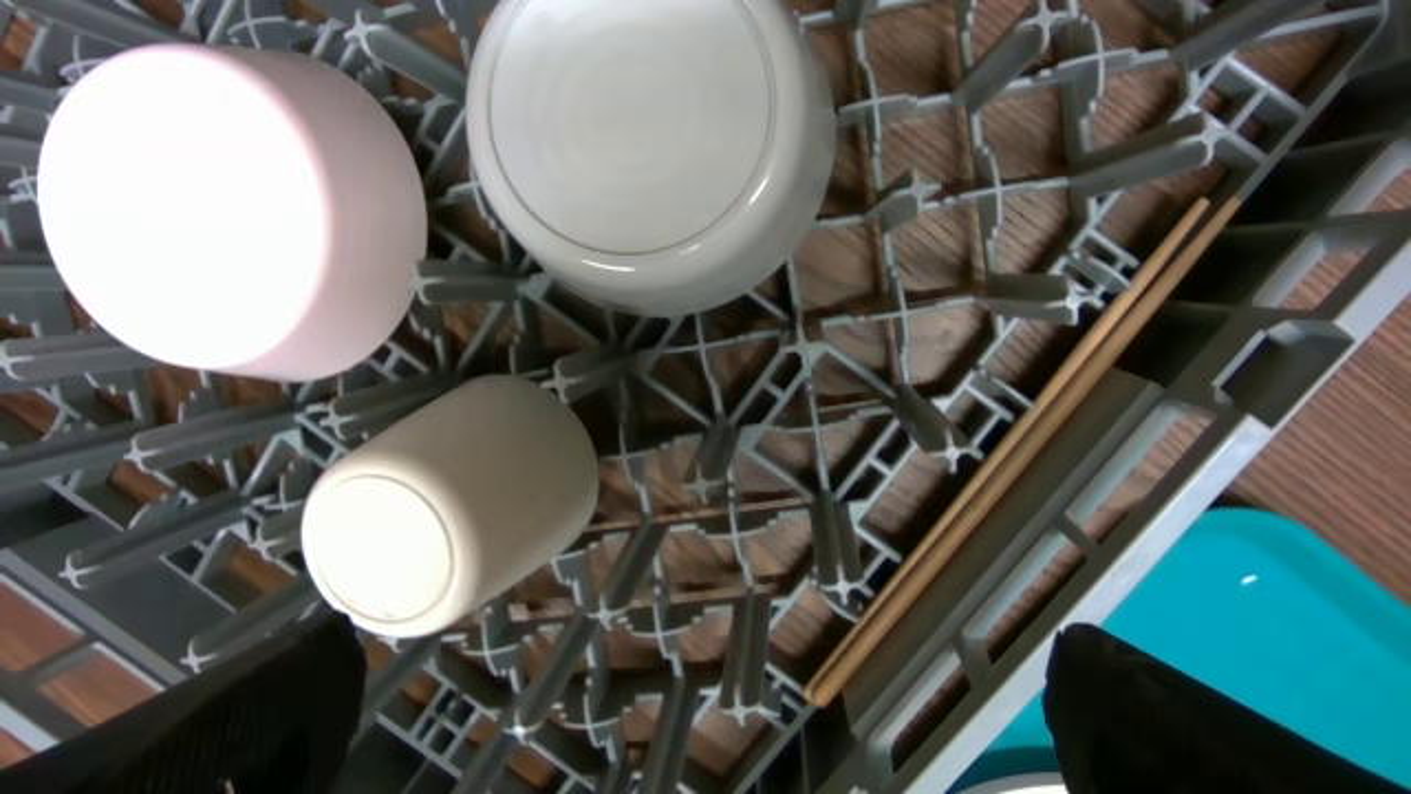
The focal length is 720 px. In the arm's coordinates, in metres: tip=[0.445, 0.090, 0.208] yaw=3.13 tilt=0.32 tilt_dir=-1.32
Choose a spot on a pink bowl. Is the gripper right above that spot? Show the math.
Pink bowl: at (232, 210)
Where the gripper would land: (747, 413)
Error right in the image ≈ -0.157 m
Error up in the image ≈ 0.071 m
Image right, in the arm's axes = (cos(yaw), sin(yaw)) = (cos(3.13), sin(3.13)) = (-1.000, 0.012)
Image up, in the arm's axes = (-sin(yaw), cos(yaw)) = (-0.012, -1.000)
Move = error right * image right + error up * image up = -0.157 * (-1.000, 0.012) + 0.071 * (-0.012, -1.000) = (0.156, -0.073) m
New position = tip + move = (0.445, 0.090) + (0.156, -0.073) = (0.601, 0.017) m
Length of the move = sqrt(0.156^2 + (-0.073)^2) = 0.172 m
Lined up (within 0.02 m)? 0.172 >= 0.02, so no
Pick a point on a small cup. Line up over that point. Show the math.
Small cup: at (448, 530)
Where the gripper would land: (747, 413)
Error right in the image ≈ -0.080 m
Error up in the image ≈ -0.018 m
Image right, in the arm's axes = (cos(yaw), sin(yaw)) = (cos(3.13), sin(3.13)) = (-1.000, 0.012)
Image up, in the arm's axes = (-sin(yaw), cos(yaw)) = (-0.012, -1.000)
Move = error right * image right + error up * image up = -0.080 * (-1.000, 0.012) + (-0.018) * (-0.012, -1.000) = (0.080, 0.017) m
New position = tip + move = (0.445, 0.090) + (0.080, 0.017) = (0.525, 0.107) m
Length of the move = sqrt(0.080^2 + 0.017^2) = 0.082 m
Lined up already (within 0.02 m)? 0.082 >= 0.02, so no
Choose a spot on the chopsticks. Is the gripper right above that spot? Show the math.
Chopsticks: at (1037, 431)
Where the gripper would land: (747, 413)
Error right in the image ≈ 0.111 m
Error up in the image ≈ -0.003 m
Image right, in the arm's axes = (cos(yaw), sin(yaw)) = (cos(3.13), sin(3.13)) = (-1.000, 0.012)
Image up, in the arm's axes = (-sin(yaw), cos(yaw)) = (-0.012, -1.000)
Move = error right * image right + error up * image up = 0.111 * (-1.000, 0.012) + (-0.003) * (-0.012, -1.000) = (-0.111, 0.004) m
New position = tip + move = (0.445, 0.090) + (-0.111, 0.004) = (0.334, 0.094) m
Length of the move = sqrt((-0.111)^2 + 0.004^2) = 0.111 m
Lined up (within 0.02 m)? 0.111 >= 0.02, so no
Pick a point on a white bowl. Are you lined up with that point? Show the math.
White bowl: at (651, 144)
Where the gripper would land: (747, 413)
Error right in the image ≈ -0.026 m
Error up in the image ≈ 0.089 m
Image right, in the arm's axes = (cos(yaw), sin(yaw)) = (cos(3.13), sin(3.13)) = (-1.000, 0.012)
Image up, in the arm's axes = (-sin(yaw), cos(yaw)) = (-0.012, -1.000)
Move = error right * image right + error up * image up = -0.026 * (-1.000, 0.012) + 0.089 * (-0.012, -1.000) = (0.025, -0.089) m
New position = tip + move = (0.445, 0.090) + (0.025, -0.089) = (0.470, 0.001) m
Length of the move = sqrt(0.025^2 + (-0.089)^2) = 0.092 m
Lined up (within 0.02 m)? 0.092 >= 0.02, so no
